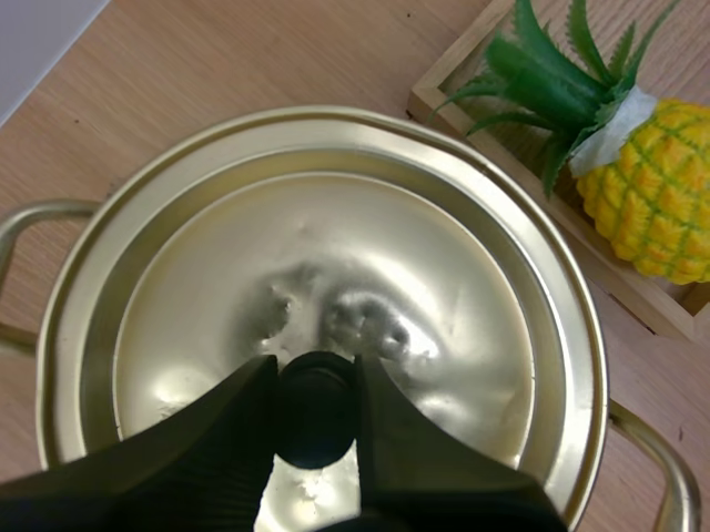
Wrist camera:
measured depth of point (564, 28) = 0.20 m
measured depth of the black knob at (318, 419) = 0.11 m
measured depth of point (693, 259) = 0.15 m
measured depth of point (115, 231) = 0.13 m
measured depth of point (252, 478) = 0.10 m
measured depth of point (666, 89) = 0.20 m
